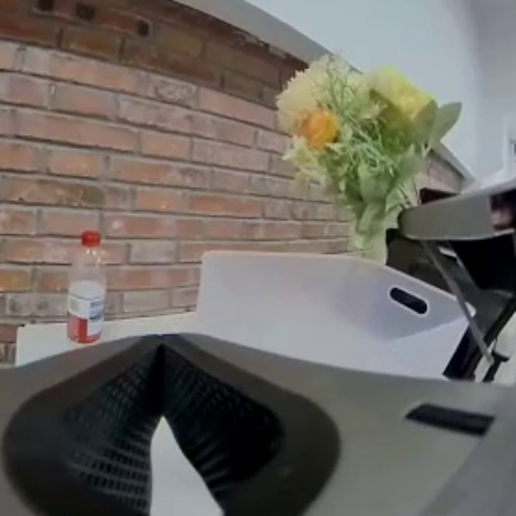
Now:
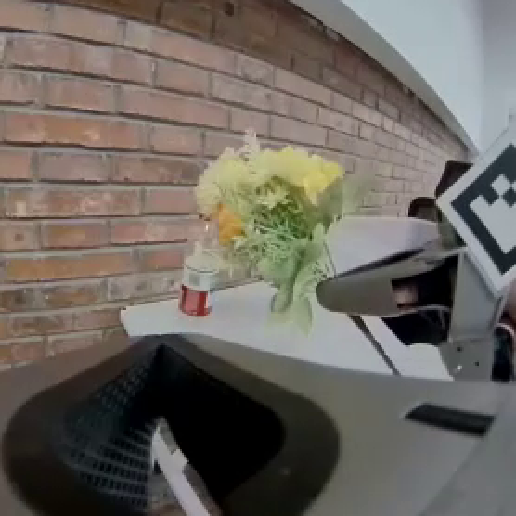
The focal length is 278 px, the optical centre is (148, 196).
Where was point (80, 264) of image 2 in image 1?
out of view
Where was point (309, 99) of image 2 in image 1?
[244, 121]
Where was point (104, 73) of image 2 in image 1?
[1, 97]
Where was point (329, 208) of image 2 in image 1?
moved
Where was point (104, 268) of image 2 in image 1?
[2, 283]
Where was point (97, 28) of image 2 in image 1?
out of view
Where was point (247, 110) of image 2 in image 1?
[162, 132]
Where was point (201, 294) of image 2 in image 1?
[82, 321]
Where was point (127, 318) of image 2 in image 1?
[21, 336]
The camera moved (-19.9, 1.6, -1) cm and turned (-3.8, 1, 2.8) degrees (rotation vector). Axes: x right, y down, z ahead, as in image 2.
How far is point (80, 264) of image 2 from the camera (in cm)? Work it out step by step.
In image 1: out of view, so can't triangulate
Depth ≈ 48.0 cm
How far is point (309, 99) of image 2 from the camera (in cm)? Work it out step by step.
In image 1: (244, 121)
Lens distortion: too large to triangulate
Depth ≈ 62.7 cm
